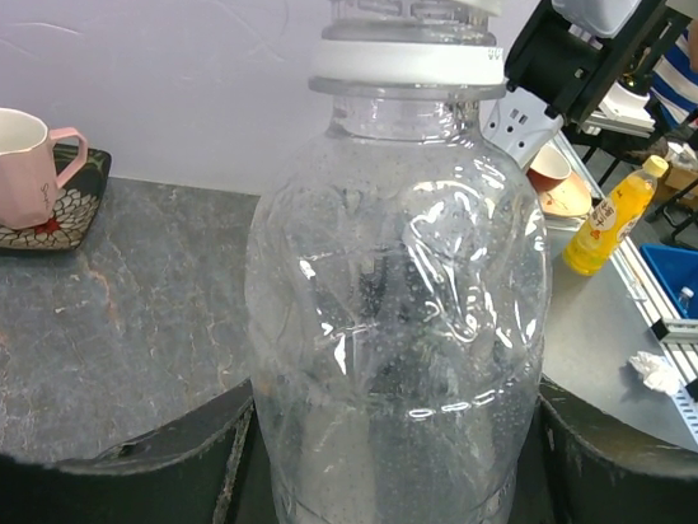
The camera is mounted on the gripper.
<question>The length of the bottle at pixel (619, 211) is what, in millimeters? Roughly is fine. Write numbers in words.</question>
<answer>two hundred nineteen millimetres</answer>
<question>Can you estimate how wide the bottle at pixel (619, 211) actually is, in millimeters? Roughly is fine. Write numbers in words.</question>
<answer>sixty-two millimetres</answer>
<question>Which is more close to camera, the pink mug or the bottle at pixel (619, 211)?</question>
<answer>the pink mug</answer>
